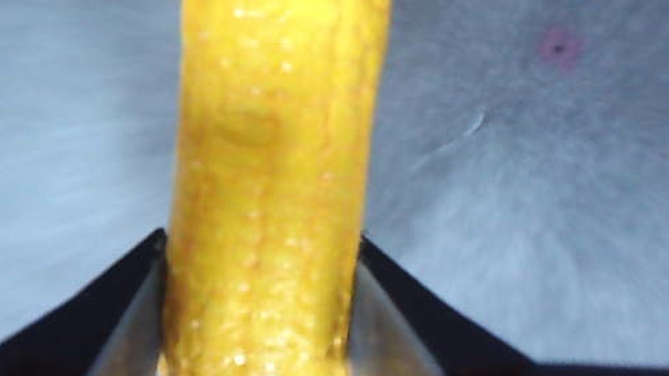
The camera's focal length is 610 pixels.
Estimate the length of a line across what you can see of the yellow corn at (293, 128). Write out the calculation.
Physical size ≈ 3.5 cm
Endpoints: (179, 121), (369, 133)
Size in pixels = √((369 - 179)² + (133 - 121)²) = 190 px
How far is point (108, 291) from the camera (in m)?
0.099
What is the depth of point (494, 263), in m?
0.173
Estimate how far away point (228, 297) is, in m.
0.105
